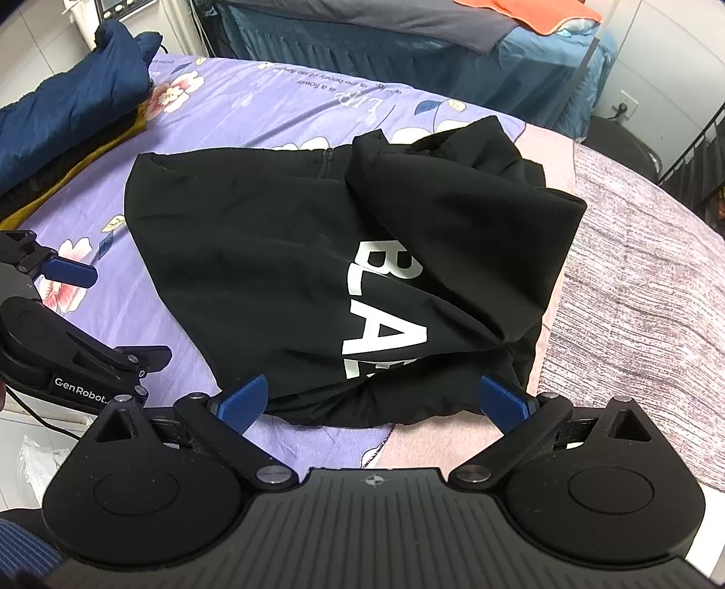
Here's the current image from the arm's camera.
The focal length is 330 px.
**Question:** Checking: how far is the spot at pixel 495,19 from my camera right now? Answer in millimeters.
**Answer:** About 535 millimeters.

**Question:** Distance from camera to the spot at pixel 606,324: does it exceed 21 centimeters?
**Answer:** yep

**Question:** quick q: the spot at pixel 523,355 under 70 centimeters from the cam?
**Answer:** yep

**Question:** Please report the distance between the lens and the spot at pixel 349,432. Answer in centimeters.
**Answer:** The spot at pixel 349,432 sits about 25.5 centimeters away.

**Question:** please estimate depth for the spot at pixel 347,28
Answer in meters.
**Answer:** I'd estimate 0.771 meters.

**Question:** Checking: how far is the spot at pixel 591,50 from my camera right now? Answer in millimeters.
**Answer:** Looks like 595 millimeters.

